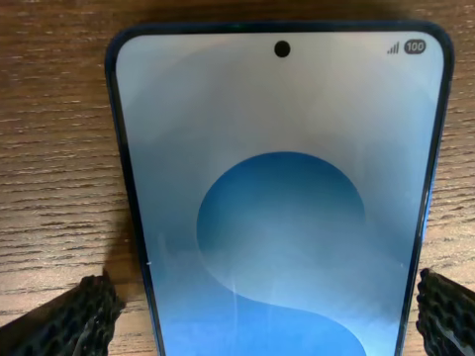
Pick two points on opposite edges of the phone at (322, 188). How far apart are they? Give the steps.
Actual size: about 7.8 cm
Opposite edges: (127, 188), (429, 188)
Size in the image = 429 - 127 = 302 px
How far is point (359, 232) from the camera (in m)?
0.087
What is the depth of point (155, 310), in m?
0.094
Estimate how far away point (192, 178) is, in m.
0.079
